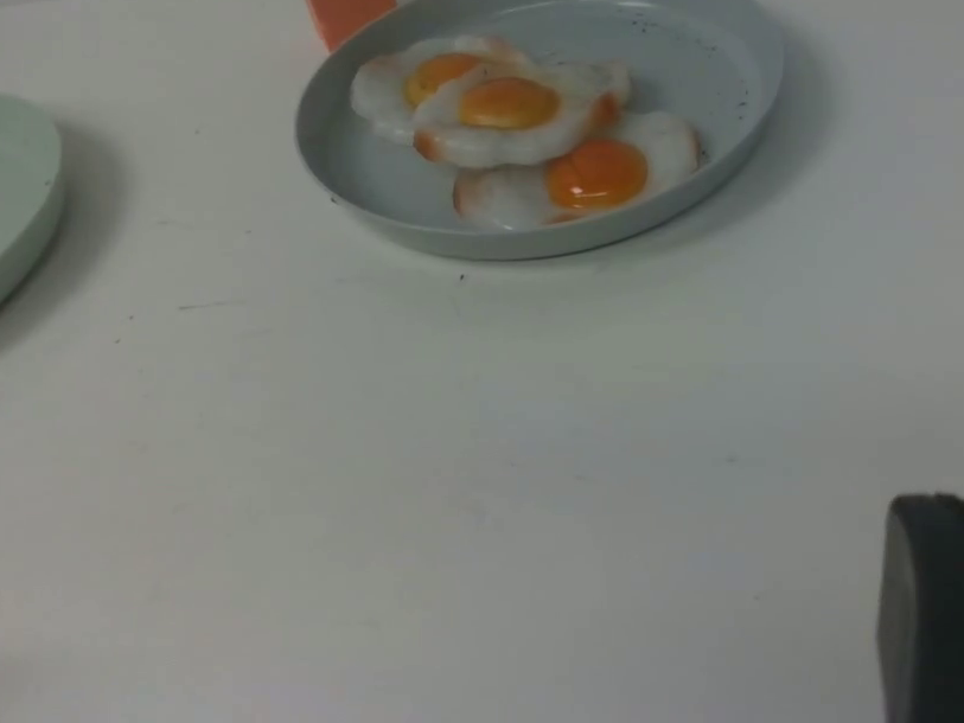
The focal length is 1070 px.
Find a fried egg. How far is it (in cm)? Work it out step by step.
Position in the image: (637, 158)
Edge pixels: (463, 216), (695, 136)
Apparent size = √((695 - 463)² + (216 - 136)²) = 245 px
Real size ≈ 8.9 cm
Distance from the camera = focal length · real size / apparent size = 1070 · 8.9 / 245 = 38.9 cm
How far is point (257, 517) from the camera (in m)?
0.305
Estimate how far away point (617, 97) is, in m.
0.406
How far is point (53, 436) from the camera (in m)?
0.338
